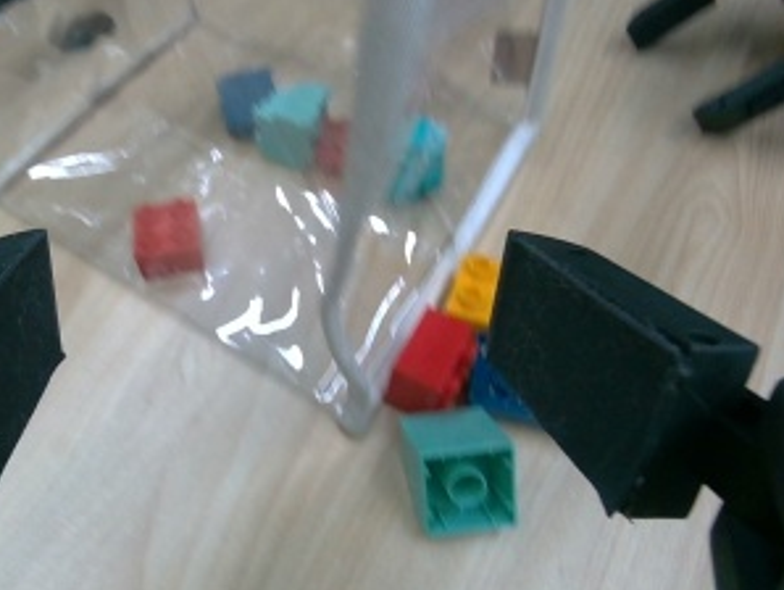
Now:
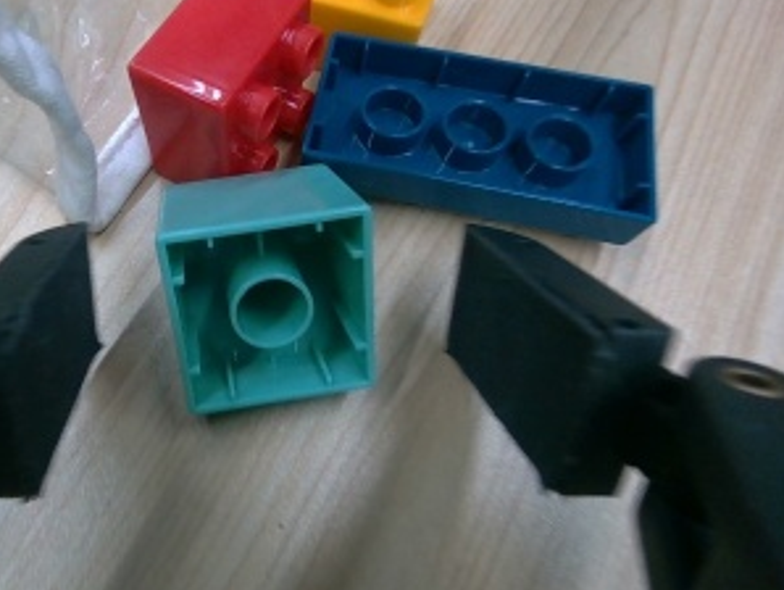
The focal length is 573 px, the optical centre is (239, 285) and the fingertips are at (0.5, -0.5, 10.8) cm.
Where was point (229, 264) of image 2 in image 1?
[447, 466]
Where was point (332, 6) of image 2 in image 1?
[478, 319]
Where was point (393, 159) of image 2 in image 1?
[509, 400]
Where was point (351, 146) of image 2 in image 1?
[489, 392]
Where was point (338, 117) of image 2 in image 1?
[482, 376]
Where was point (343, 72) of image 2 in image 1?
[483, 350]
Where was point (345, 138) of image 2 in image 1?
[486, 388]
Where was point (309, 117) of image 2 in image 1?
[471, 379]
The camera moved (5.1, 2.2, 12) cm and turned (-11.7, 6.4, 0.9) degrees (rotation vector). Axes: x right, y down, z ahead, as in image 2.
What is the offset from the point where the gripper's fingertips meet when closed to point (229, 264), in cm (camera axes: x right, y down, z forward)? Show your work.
Match in image 1: (447, 466)
Lens distortion: small
With the camera's turn undone = (447, 466) rotated by (11.7, -6.4, -0.9) degrees = (372, 337)
Parallax in x = 372 - 229 = 143 px
Pixels from centre = 372 - 239 = 133 px
Depth = (focal length · move right - pixels from centre · move ahead) / parallax = (573 · 5.1 - 133 · 12) / 143 = (2922.3 - 1596) / 143 = 1326.3 / 143 = 9.3 cm
Right of the camera = (x - centre x) · depth / focal length = (229 - 239) · 9.3 / 573 = -0.2 cm
Down from the camera = (y - centre y) · depth / focal length = (264 - 285) · 9.3 / 573 = -0.3 cm
From the fingertips = (right, down, depth) - fingertips = (-0.2, -0.3, 9.3) - (0.5, -0.5, 10.8) = (-0.7, 0.2, -1.5) cm
Would closing now pinch that exact spot? yes
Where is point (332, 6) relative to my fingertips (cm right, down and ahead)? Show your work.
Match in image 1: (478, 319)
Lens distortion: small
With the camera's turn undone = (478, 319) rotated by (11.7, -6.4, -0.9) degrees = (407, 199)
Parallax in y = 199 - 6 = 193 px
Pixels from centre = 199 - 285 = -86 px
Depth = (focal length · move down - pixels from centre · move ahead) / parallax = (573 · 2.2 - (-86) · 12) / 193 = (1260.6 - (-1032)) / 193 = 2292.6 / 193 = 11.9 cm
Right of the camera = (x - centre x) · depth / focal length = (332 - 239) · 11.9 / 573 = 1.9 cm
Down from the camera = (y - centre y) · depth / focal length = (6 - 285) · 11.9 / 573 = -5.8 cm
From the fingertips = (right, down, depth) - fingertips = (1.9, -5.8, 11.9) - (0.5, -0.5, 10.8) = (1.4, -5.3, 1.1) cm
Would closing now pinch that exact spot? no
